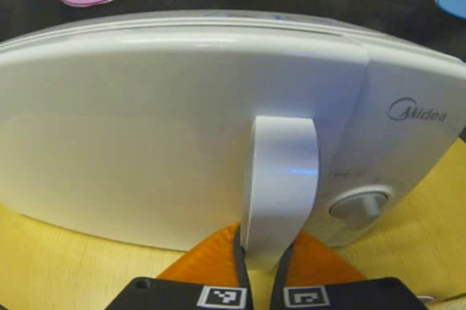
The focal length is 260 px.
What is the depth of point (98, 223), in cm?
17.6
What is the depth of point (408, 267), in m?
0.219
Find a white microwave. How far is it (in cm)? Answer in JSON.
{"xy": [167, 110], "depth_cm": 9.8}
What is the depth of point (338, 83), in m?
0.090
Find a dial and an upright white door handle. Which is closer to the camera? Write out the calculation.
Dial: pixel (361, 204), depth: about 14.3 cm
Upright white door handle: pixel (280, 174), depth: about 8.7 cm
Comparison: 8.7 < 14.3
Answer: upright white door handle
